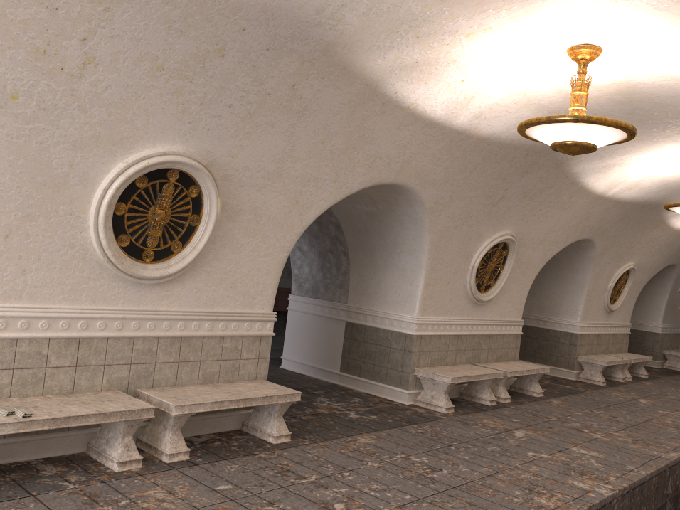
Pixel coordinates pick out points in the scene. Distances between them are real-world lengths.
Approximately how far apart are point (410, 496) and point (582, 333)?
369 inches

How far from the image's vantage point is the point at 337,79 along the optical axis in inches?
221

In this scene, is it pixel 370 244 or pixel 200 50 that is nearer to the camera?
pixel 200 50

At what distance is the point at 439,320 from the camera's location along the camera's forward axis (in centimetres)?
925

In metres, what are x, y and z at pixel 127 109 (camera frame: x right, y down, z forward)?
(-1.64, -1.12, 4.84)

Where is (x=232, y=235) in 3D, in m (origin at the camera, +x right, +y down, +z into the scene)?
(-1.05, -0.20, 6.18)

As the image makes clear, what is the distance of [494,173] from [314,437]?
4151 mm

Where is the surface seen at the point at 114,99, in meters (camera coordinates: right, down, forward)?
(-1.69, -1.17, 4.72)

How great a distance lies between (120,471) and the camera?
4960 mm

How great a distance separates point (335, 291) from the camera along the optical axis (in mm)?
9889

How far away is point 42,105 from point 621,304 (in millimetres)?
13902

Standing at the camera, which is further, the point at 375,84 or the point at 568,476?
the point at 568,476

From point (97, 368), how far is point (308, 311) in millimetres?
5124

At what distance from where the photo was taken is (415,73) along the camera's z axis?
5904 mm

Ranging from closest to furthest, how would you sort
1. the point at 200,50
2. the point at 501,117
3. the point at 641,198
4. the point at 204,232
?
the point at 200,50
the point at 204,232
the point at 501,117
the point at 641,198

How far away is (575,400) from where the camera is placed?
10839mm

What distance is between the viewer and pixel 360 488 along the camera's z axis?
5.26 metres

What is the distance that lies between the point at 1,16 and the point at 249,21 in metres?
1.66

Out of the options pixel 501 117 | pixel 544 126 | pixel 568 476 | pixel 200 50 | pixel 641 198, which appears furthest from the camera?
pixel 641 198

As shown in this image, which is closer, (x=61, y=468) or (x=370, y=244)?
(x=61, y=468)

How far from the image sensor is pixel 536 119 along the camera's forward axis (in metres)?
5.43

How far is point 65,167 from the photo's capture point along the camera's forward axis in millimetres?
4793

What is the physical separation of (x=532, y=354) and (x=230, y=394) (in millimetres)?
9646
